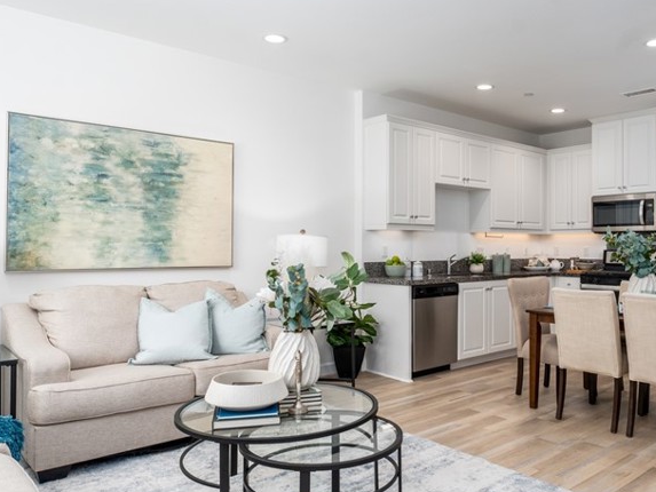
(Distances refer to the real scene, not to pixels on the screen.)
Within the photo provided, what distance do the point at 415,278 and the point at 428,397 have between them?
4.81 feet

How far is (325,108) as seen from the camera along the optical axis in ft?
17.4

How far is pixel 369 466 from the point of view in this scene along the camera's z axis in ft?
9.88

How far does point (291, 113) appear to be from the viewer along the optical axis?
5078mm

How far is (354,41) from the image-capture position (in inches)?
163

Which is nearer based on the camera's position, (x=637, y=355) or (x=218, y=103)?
(x=637, y=355)

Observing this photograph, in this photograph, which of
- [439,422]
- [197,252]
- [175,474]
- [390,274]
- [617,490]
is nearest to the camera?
[617,490]

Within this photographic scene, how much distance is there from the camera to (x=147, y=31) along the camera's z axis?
416cm

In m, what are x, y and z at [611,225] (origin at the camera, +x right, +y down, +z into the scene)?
(3.21, -0.23, 5.97)

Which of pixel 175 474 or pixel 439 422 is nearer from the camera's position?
pixel 175 474

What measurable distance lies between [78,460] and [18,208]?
1.68 metres

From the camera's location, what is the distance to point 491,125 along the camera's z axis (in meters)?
6.65

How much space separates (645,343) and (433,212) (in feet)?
9.02

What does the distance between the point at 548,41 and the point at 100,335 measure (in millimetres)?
3614

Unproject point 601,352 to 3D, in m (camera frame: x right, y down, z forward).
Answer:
(1.76, 0.69, 3.39)

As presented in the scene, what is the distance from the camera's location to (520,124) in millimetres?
6711

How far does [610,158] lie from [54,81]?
532cm

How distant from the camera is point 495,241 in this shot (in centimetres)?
662

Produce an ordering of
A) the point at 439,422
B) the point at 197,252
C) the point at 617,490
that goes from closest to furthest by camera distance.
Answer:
the point at 617,490 < the point at 439,422 < the point at 197,252

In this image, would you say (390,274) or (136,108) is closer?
(136,108)

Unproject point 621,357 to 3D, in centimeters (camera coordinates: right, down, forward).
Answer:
(187, 71, 334)

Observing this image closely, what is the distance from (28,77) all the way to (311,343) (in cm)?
274

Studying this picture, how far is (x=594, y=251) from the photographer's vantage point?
6540 millimetres
